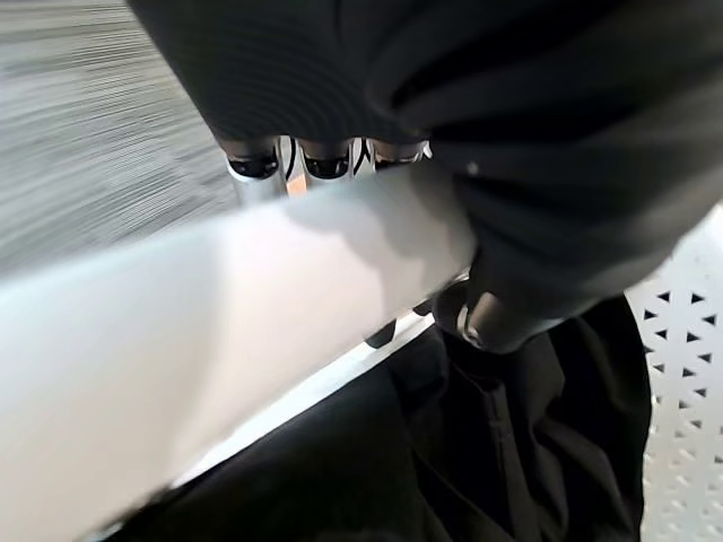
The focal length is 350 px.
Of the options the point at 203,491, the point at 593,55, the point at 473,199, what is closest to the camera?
the point at 593,55

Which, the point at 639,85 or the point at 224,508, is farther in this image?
the point at 224,508

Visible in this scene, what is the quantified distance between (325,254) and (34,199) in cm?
64.4

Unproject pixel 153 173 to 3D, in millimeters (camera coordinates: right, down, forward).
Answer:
(-382, -210, 618)

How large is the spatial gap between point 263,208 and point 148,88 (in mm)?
816

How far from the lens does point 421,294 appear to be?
0.266 feet

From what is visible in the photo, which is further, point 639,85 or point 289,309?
point 289,309

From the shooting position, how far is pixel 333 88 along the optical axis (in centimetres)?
6.1

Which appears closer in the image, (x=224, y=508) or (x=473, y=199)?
(x=473, y=199)

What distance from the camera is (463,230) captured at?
0.083 metres

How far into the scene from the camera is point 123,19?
2.246 feet

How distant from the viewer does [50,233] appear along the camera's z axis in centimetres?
49.1

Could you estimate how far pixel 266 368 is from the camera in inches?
2.47

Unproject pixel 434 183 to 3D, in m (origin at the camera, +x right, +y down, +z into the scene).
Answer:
(0.015, -0.025, 0.080)

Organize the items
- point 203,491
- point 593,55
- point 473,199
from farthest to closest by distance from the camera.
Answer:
point 203,491 → point 473,199 → point 593,55

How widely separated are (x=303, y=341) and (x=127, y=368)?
1.07 inches

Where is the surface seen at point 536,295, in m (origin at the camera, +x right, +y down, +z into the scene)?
(0.034, 0.001, 0.071)

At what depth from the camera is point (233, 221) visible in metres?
0.064

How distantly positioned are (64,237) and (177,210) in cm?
16.9

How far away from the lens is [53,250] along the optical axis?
48.6 cm

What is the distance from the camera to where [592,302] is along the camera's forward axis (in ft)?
0.234

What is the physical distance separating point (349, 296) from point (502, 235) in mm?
31

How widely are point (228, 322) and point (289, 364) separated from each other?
0.014 m
